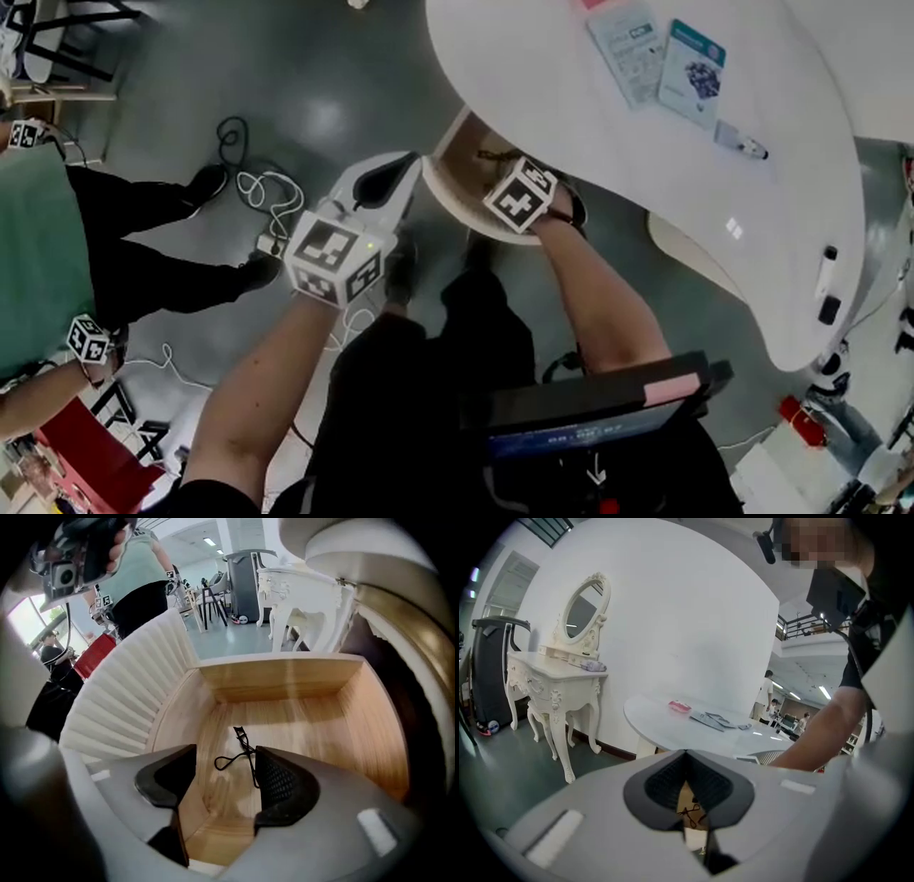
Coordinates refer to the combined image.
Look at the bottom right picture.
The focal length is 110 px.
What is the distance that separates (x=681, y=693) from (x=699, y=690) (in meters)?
0.130

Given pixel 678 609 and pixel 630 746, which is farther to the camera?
pixel 630 746

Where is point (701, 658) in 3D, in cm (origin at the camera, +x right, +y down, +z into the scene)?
(11.1, -29.0, 71.3)

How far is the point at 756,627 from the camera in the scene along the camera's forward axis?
676 mm

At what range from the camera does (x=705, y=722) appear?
41.8 cm

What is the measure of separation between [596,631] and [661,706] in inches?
30.64

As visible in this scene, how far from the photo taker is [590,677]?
53.2cm

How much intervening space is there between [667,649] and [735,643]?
50.4cm

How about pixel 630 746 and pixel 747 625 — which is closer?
pixel 747 625

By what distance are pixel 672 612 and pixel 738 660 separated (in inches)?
23.23

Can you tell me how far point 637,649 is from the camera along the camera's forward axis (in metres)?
0.663

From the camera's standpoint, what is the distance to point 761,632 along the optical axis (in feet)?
2.257

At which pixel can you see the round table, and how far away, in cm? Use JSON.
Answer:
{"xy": [671, 725], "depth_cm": 31.7}

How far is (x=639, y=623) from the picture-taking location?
2.033 ft

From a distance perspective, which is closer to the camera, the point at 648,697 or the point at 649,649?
the point at 648,697

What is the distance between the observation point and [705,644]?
0.690 meters

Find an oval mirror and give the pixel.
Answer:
(583, 612)

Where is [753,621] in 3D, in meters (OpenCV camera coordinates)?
(0.538, -0.638, 0.662)

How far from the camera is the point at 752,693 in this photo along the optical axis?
807 mm
